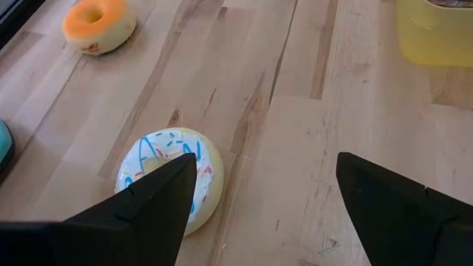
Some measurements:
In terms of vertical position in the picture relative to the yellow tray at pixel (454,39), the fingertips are further down.
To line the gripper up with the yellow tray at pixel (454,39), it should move 15.2 cm right and 3.7 cm up.
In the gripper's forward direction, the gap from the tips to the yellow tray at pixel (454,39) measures 12.1 cm.
